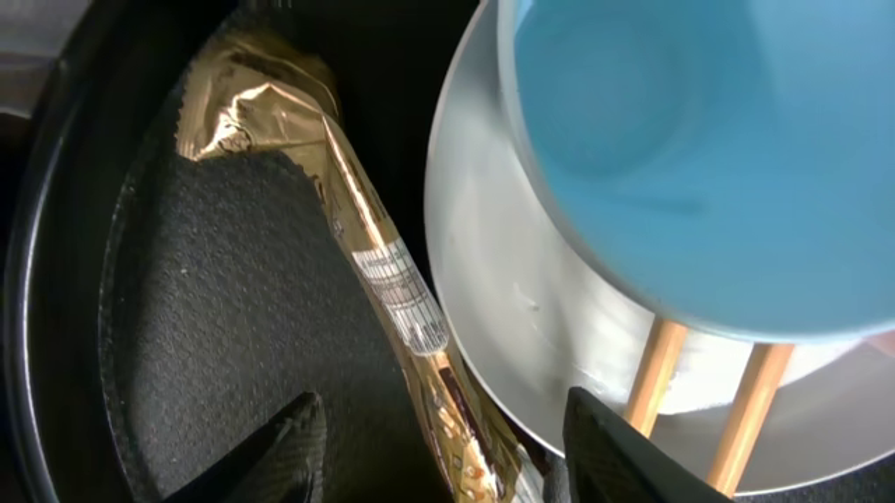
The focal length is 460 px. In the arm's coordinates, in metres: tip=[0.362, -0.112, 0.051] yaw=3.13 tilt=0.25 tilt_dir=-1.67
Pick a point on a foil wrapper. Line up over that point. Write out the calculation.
Foil wrapper: at (259, 95)
Where the gripper would land: (443, 349)
Offset right in the image ≈ -0.049 m
Offset up in the image ≈ 0.067 m
Image right, in the arm's axes = (cos(yaw), sin(yaw)) = (cos(3.13), sin(3.13)) = (-1.000, 0.012)
Image up, in the arm's axes = (-sin(yaw), cos(yaw)) = (-0.012, -1.000)
Move = offset right × image right + offset up × image up = -0.049 × (-1.000, 0.012) + 0.067 × (-0.012, -1.000) = (0.048, -0.068) m
Goal = tip + move = (0.362, -0.112) + (0.048, -0.068) = (0.410, -0.180) m
Distance to move = √(0.048² + (-0.068)²) = 0.083 m
Lined up before the move (within 0.02 m)? 0.083 ≥ 0.02, so no
